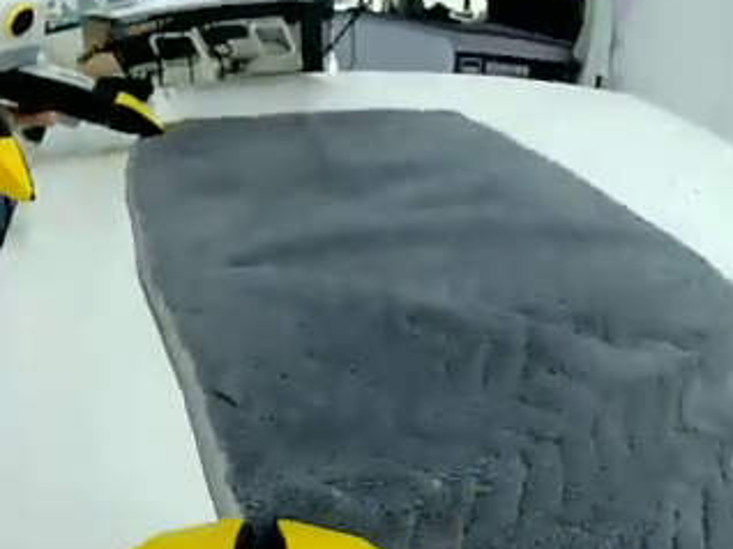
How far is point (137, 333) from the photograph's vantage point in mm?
175

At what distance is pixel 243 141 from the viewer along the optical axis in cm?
35.5

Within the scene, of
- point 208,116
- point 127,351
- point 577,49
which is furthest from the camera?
point 577,49

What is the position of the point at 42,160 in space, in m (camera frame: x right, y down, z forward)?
(-0.267, -0.103, 0.339)

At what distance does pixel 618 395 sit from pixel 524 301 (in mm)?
61

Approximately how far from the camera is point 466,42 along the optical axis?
6.957ft

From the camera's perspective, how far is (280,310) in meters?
0.184

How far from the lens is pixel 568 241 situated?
261 mm

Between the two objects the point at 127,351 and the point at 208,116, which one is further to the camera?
the point at 208,116

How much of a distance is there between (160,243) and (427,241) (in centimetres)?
13.1

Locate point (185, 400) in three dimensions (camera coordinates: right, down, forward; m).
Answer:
(-0.058, 0.042, 0.148)

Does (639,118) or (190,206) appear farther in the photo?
(639,118)

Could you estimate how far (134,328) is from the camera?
0.579 ft

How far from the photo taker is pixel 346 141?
0.366 m

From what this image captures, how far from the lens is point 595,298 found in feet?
0.701

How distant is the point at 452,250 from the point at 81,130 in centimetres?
38.8

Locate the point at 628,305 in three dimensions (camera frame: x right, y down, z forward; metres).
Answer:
(0.129, 0.013, 0.213)

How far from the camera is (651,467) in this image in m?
0.133

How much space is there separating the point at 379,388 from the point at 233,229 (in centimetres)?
12.1

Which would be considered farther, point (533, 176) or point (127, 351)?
point (533, 176)

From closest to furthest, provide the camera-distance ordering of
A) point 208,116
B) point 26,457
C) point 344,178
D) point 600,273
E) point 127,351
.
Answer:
point 26,457 → point 127,351 → point 600,273 → point 344,178 → point 208,116

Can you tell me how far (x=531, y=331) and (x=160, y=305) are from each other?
150 mm

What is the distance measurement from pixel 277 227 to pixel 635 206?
11.24 inches
